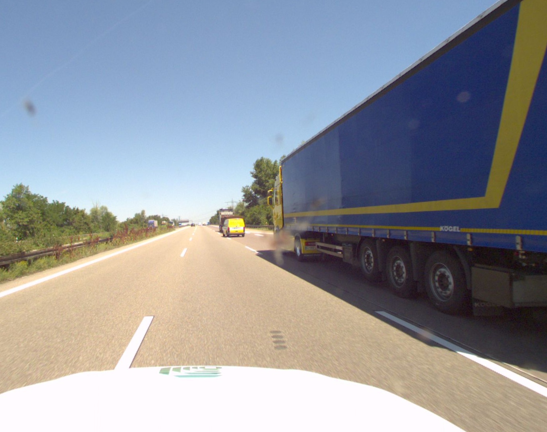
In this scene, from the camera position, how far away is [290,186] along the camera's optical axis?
15.6m

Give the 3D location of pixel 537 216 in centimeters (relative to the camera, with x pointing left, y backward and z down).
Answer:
(-275, -496, 2)

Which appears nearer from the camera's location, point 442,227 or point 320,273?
point 442,227

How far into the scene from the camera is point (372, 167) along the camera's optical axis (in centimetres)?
879

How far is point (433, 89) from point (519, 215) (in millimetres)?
2459

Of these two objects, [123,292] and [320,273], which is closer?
[123,292]

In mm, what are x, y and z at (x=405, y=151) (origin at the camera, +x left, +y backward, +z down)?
(-2196, -7512, -1122)

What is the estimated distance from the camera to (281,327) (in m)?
5.58

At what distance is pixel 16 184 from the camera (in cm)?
5527

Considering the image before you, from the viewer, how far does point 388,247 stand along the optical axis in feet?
27.3

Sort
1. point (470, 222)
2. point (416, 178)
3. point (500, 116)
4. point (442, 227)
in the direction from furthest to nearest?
point (416, 178)
point (442, 227)
point (470, 222)
point (500, 116)

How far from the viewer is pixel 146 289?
27.7 feet

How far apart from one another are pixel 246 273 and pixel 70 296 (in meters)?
5.09

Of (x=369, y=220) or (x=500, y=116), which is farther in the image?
(x=369, y=220)

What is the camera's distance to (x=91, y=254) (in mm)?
19326

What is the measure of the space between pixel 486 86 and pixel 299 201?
9.05 metres

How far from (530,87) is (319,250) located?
347 inches

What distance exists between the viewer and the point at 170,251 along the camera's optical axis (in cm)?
2081

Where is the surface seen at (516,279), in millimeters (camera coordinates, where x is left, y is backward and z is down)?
(-2768, -5366, 757)

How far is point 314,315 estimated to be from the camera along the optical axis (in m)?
6.27

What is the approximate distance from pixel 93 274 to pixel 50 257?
405 cm

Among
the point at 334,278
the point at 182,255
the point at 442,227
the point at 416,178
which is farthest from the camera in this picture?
the point at 182,255

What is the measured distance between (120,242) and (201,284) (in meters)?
22.2
